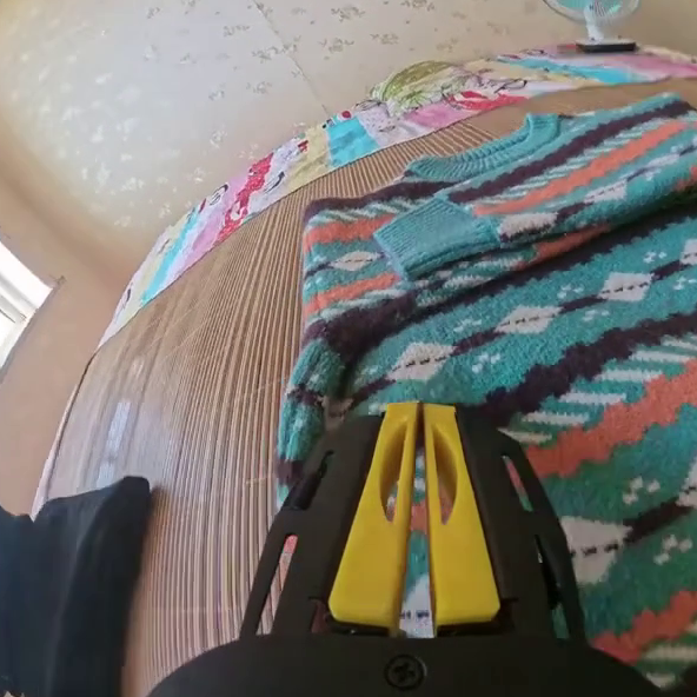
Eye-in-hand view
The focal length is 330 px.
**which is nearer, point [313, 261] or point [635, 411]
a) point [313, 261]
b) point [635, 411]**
b) point [635, 411]

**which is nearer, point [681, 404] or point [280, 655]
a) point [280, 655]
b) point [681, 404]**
a) point [280, 655]

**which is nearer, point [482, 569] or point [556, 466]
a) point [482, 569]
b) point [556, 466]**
a) point [482, 569]

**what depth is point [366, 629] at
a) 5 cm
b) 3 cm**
a) 5 cm

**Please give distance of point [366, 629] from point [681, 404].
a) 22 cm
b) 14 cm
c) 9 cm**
a) 22 cm

